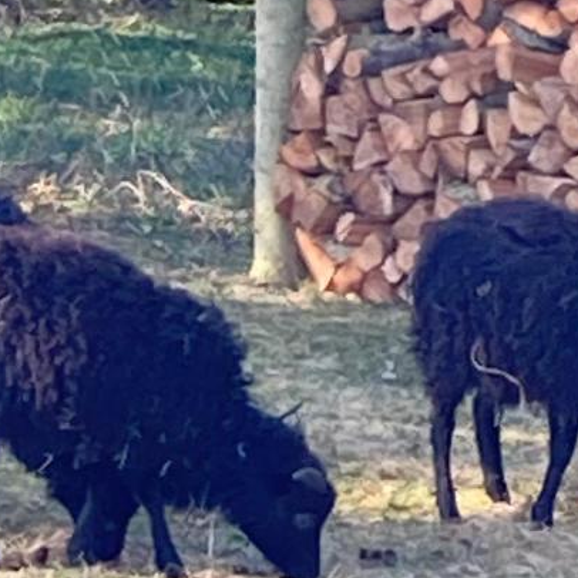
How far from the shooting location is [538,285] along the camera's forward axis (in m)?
8.88

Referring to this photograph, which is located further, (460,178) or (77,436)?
(460,178)

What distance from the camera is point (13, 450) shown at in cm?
817

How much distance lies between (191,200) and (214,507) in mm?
6284

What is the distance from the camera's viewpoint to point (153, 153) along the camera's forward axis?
50.9 feet

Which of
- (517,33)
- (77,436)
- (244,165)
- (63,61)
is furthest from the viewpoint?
(63,61)

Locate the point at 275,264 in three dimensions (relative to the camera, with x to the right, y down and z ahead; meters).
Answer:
(-0.07, -0.12, 13.26)

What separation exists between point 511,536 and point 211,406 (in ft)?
4.02

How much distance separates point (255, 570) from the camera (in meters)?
8.31

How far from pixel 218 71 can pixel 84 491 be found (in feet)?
33.4

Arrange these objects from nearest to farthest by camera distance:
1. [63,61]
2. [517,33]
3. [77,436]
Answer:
[77,436]
[517,33]
[63,61]

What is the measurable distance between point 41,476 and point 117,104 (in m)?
8.76

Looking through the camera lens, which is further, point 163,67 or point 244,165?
point 163,67

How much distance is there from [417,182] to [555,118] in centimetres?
85

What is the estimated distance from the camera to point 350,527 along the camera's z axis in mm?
8845

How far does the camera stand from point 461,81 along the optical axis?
12637 mm

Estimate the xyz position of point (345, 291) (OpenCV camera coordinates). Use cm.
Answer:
(27, 1, 1305)

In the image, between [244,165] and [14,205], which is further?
[244,165]

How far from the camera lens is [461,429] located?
34.1 feet

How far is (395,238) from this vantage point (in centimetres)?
1294

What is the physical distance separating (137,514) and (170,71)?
9509 millimetres

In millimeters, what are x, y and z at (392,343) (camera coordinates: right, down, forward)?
(455, 241, 11936)

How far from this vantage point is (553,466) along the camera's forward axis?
8936 mm
